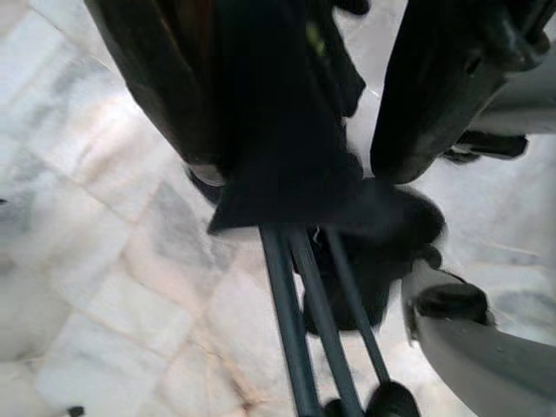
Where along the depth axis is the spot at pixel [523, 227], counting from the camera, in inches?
28.7 in

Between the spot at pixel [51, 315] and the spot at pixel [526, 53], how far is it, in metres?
1.074 m

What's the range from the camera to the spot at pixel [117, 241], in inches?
33.1 in

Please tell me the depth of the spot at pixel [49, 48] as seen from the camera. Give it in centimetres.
81.2 cm

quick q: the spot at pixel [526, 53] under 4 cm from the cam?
nope

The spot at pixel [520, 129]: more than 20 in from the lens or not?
nope

